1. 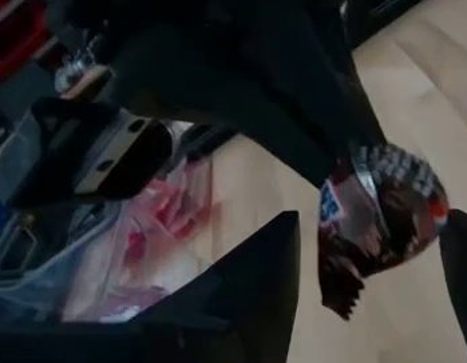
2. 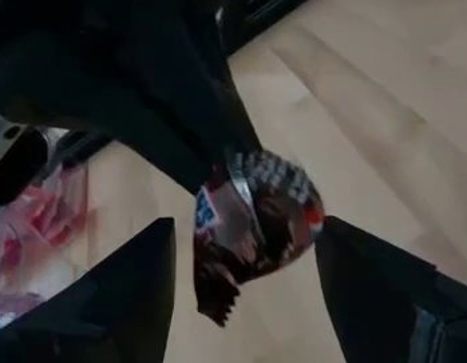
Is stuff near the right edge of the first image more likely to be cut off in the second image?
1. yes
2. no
2
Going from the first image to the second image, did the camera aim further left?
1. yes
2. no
2
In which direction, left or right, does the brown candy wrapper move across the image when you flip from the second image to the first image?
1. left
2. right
2
